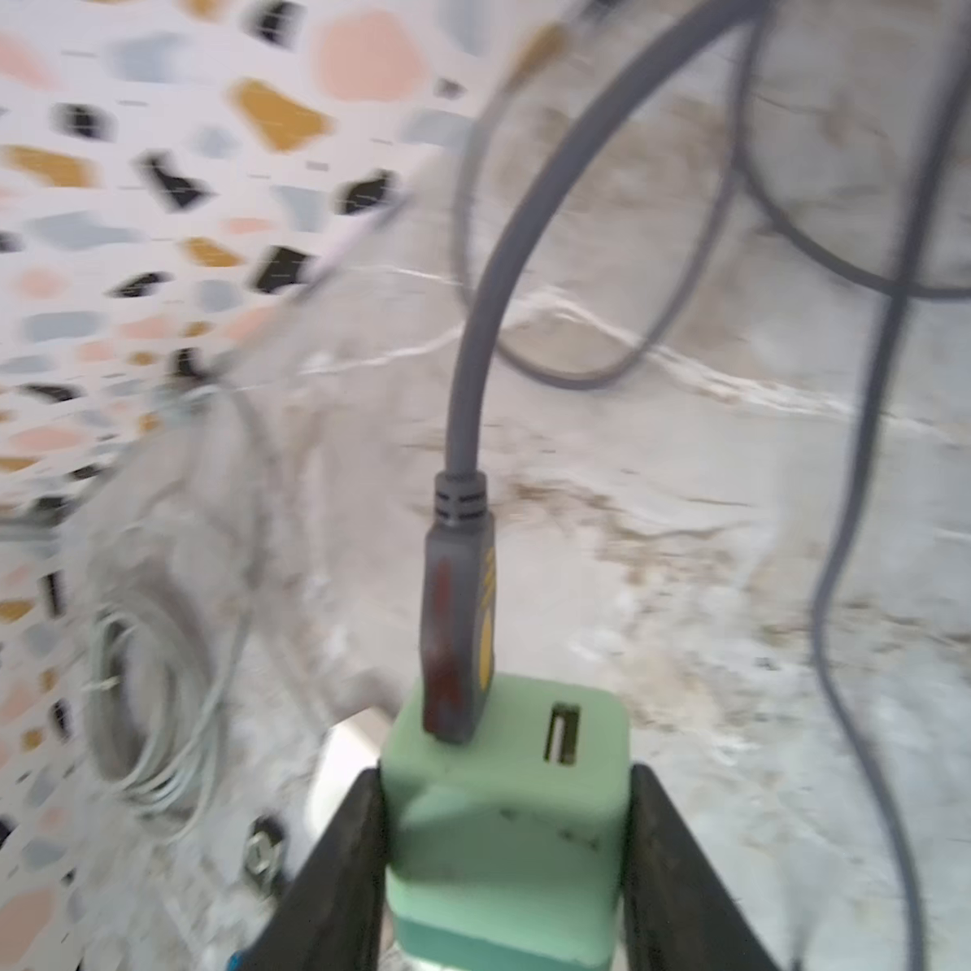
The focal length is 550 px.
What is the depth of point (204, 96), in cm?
30.7
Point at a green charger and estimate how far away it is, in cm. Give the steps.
Location: (508, 811)
Edge pixels: (388, 824), (626, 824)
Size in pixels = 626 - 388 = 238 px
Real size ~ 3.7 cm
Depth = focal length * real size / size in pixels = 550 * 3.7 / 238 = 8.6 cm
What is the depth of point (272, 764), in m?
0.41
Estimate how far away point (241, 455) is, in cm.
45.7
